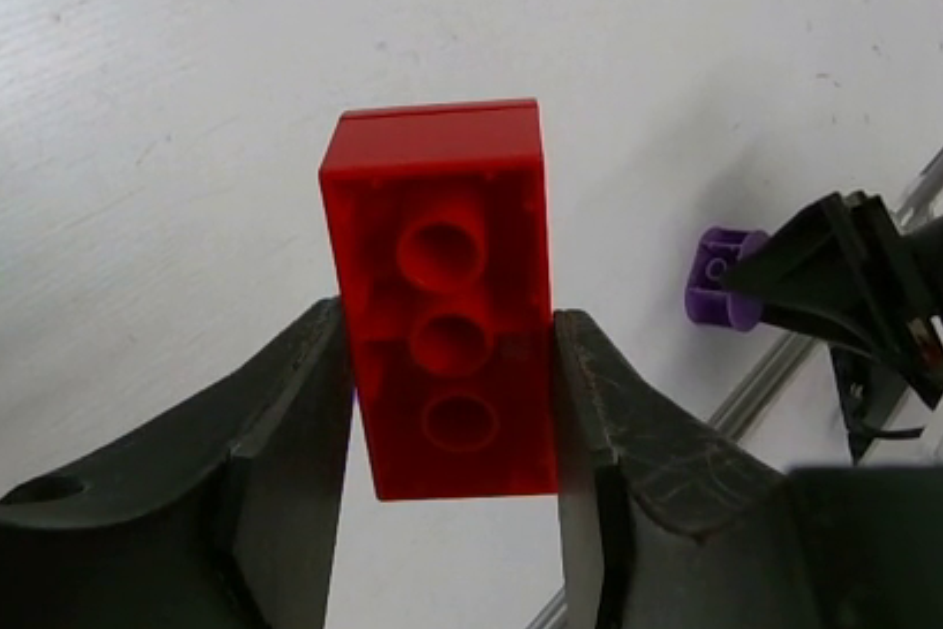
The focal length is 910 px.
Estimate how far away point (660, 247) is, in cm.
53.2
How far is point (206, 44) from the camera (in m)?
0.340
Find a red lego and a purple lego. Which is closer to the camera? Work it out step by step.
Red lego: pixel (434, 192), depth: about 13.0 cm
Purple lego: pixel (715, 307), depth: about 54.5 cm
Depths: 13.0 < 54.5
Answer: red lego
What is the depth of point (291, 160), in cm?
36.7
